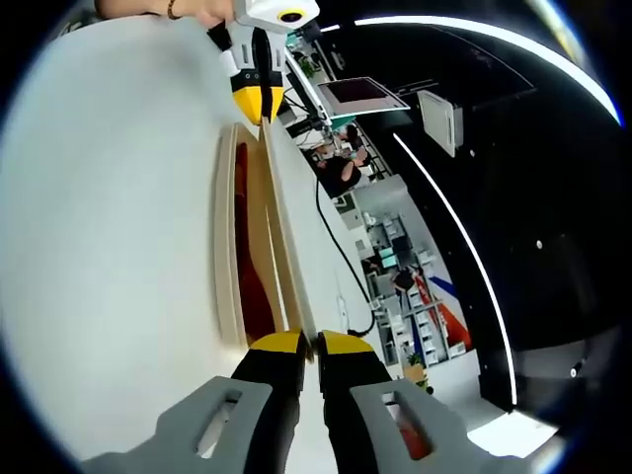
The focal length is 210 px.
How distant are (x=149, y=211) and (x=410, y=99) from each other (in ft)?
13.944

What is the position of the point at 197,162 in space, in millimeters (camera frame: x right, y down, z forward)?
(-102, -66, 157)

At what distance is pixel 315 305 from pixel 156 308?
239mm

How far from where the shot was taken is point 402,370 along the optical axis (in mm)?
2014

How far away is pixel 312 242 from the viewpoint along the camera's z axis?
400 mm

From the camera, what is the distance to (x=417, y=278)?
4400mm

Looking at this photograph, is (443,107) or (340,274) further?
(443,107)

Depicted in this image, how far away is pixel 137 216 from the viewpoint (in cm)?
8.9

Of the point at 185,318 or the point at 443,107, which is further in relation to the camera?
the point at 443,107

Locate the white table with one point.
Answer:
(109, 217)

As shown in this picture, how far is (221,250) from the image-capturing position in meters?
0.145

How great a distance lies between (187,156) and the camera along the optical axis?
0.473 feet

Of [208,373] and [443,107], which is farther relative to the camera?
[443,107]

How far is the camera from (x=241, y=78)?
0.161m

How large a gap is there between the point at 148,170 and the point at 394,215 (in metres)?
5.365

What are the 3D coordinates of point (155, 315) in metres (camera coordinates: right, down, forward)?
(-0.083, 0.042, 0.081)

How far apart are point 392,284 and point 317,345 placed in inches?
176.05

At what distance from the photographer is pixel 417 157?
3.915 m
